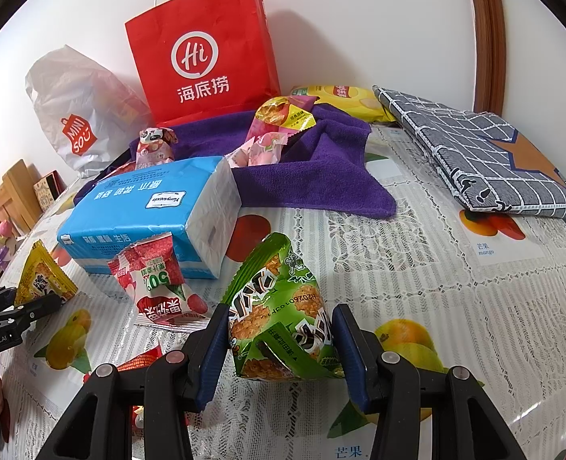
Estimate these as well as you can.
what is the distance from camera to the spot at 165,61 minus the distance to the red-and-white jelly packet @ 153,283
Report lengths in inches.
=> 7.2 inches
Tell me the distance from the camera to the spot at 299,362. Report lengths in inches.
=> 3.3 inches
Can you estimate how far the folded checked cloth @ 479,154 is from the green snack packet @ 278,315? Report lengths in inches.
=> 12.0 inches
Find the depth of the yellow chip bag @ 338,96. Report lengths in inches.
=> 14.3 inches
How distant is the yellow chip bag @ 338,96 from the red-and-white jelly packet @ 153,283? Report lengths in inches.
=> 15.2 inches
So how far away from us is the spot at 151,119 in this picture? Report lengths in inches.
=> 16.2 inches
